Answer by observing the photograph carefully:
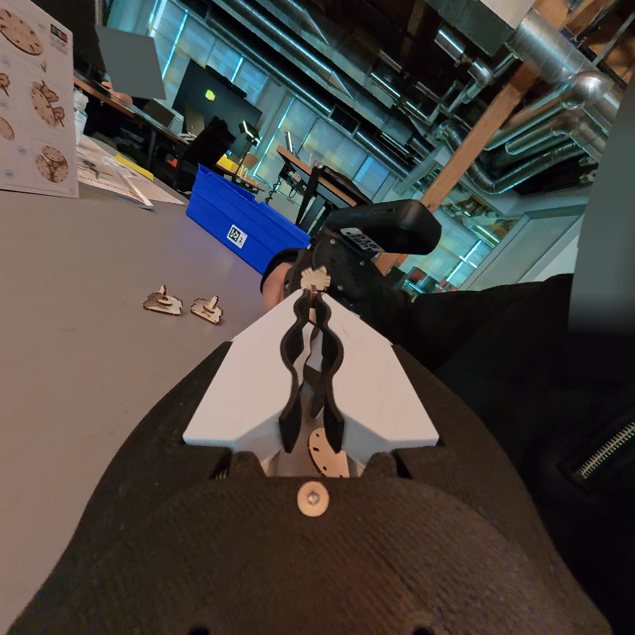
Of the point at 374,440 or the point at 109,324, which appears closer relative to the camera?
the point at 374,440

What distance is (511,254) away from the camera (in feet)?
11.12

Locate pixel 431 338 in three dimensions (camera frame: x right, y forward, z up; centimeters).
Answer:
(15.7, 36.8, -2.9)

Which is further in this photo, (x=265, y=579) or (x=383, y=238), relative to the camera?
(x=383, y=238)

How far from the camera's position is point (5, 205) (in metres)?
0.24

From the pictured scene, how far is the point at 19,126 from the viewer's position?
26.1 centimetres

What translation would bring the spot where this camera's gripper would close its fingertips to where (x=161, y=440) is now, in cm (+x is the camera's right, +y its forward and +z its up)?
(-3.7, -8.9, -4.4)

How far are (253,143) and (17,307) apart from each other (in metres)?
4.10

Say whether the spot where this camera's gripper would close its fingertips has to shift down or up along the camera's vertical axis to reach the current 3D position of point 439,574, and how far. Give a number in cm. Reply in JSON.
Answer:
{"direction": "down", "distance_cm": 5.4}

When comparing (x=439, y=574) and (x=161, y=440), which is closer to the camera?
(x=439, y=574)

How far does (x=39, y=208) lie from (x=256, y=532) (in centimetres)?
38.3

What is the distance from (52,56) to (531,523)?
0.49 metres

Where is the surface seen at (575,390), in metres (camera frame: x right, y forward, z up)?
(0.200, 0.206, -0.057)

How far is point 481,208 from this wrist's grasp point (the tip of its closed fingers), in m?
5.88

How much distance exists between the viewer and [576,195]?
274.3cm

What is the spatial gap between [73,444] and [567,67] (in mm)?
3238

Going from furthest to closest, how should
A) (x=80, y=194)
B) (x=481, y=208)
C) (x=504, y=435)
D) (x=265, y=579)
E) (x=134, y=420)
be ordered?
(x=481, y=208) → (x=80, y=194) → (x=504, y=435) → (x=134, y=420) → (x=265, y=579)

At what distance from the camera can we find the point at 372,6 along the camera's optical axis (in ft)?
10.27

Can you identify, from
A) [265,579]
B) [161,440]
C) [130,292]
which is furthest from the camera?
[130,292]

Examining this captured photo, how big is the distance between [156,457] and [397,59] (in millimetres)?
5191

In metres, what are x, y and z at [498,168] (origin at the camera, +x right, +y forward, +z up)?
(2.318, 3.404, 1.908)

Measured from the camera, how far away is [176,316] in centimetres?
25.7

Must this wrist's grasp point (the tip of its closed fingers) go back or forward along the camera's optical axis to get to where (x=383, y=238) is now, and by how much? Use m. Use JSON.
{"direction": "forward", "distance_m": 0.059}

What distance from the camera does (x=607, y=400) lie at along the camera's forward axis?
0.622 feet

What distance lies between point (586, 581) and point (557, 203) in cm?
399.6

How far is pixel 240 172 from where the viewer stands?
4.05m

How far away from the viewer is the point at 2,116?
0.806ft
